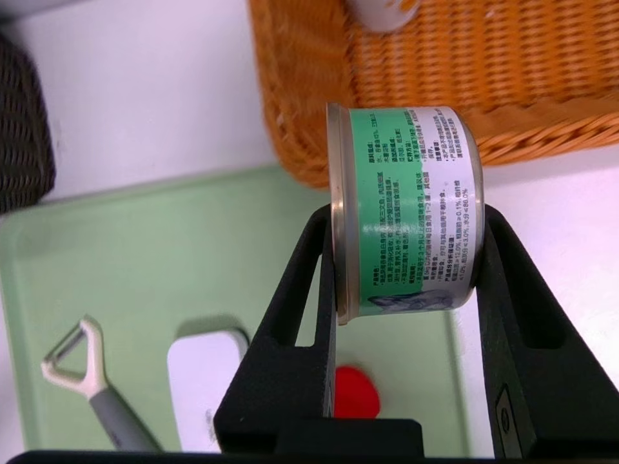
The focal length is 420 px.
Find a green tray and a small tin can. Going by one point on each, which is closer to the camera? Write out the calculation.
Green tray: pixel (159, 258), depth ≈ 34.3 cm
Small tin can: pixel (403, 152), depth ≈ 10.1 cm
Depths: 10.1 < 34.3
Closer to the camera: small tin can
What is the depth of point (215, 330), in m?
0.336
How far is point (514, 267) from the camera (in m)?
0.095
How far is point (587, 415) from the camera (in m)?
0.062
